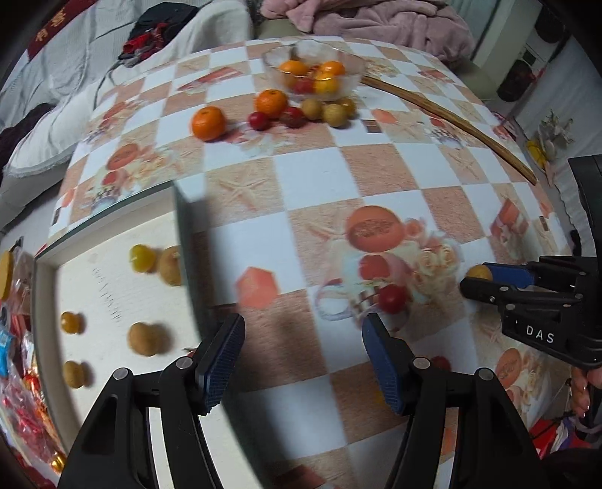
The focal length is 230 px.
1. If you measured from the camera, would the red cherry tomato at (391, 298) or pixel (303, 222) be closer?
the red cherry tomato at (391, 298)
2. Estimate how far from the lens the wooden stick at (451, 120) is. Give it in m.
0.244 meters
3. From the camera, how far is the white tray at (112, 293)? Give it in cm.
14.7 centimeters
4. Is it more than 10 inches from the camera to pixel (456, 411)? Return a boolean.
false
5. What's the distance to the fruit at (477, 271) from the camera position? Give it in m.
0.156 meters
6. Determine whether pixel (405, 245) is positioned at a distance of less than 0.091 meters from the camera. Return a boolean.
false
